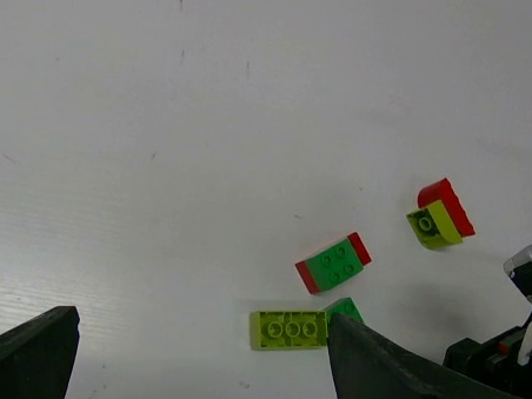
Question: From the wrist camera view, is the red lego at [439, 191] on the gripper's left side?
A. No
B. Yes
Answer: A

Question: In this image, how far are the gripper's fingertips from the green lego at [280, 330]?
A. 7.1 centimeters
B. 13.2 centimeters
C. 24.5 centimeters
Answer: C

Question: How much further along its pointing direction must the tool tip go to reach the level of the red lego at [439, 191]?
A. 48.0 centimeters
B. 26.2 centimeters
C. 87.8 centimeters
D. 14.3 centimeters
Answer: B

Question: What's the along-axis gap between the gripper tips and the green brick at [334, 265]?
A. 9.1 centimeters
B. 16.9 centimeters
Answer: B

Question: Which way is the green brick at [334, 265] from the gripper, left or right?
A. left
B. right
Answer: B

